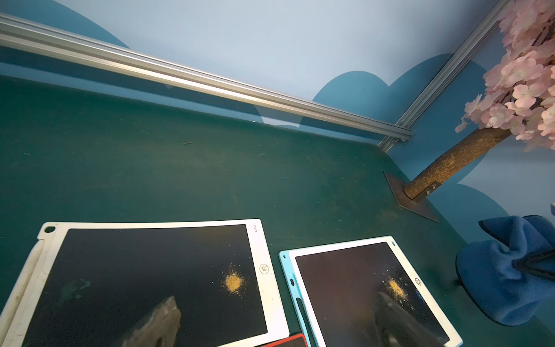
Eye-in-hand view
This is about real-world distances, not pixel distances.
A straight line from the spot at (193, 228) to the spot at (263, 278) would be 111 mm long.
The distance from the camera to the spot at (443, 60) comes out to 549 mm.
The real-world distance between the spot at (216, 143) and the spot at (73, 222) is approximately 234 mm.
